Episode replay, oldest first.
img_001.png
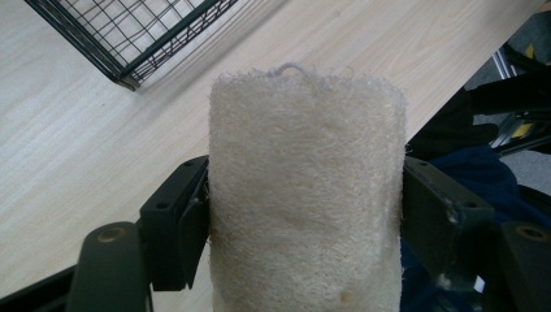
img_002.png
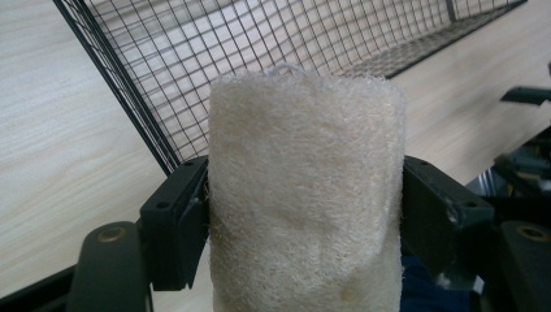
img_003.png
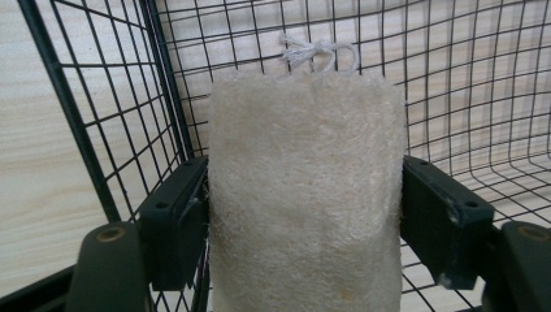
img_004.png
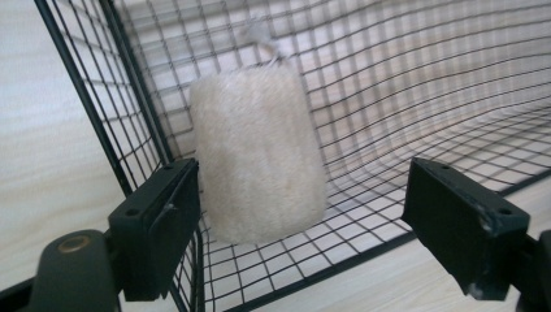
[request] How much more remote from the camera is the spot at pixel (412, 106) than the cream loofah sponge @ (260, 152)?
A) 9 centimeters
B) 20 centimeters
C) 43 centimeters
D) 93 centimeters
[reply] A
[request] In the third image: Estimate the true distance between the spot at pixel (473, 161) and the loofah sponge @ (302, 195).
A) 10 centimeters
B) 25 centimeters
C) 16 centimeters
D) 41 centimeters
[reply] C
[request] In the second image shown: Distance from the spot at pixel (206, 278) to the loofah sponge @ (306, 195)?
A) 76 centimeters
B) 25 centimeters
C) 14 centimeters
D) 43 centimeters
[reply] B
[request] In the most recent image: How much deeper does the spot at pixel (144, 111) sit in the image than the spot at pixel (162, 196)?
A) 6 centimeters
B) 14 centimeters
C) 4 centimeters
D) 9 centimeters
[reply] D
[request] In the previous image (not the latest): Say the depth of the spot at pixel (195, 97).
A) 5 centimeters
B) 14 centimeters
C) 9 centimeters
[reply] B
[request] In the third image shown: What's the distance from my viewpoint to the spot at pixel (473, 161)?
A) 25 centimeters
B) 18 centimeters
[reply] B
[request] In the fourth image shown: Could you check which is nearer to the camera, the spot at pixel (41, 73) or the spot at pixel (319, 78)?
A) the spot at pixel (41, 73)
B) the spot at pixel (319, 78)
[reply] A
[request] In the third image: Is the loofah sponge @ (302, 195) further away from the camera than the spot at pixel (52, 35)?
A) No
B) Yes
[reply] A
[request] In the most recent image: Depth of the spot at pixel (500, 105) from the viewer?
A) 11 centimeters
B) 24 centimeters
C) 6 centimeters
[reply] B
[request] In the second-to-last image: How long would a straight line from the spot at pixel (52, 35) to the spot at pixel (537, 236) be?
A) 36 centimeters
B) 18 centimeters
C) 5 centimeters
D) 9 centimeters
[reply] B
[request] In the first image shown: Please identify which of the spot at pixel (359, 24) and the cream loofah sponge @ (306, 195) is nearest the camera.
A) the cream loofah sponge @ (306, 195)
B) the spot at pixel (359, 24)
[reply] A
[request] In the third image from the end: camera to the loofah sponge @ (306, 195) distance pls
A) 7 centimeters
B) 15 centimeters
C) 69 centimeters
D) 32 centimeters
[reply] A
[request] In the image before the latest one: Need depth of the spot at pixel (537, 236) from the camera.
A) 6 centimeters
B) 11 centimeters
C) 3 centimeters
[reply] A
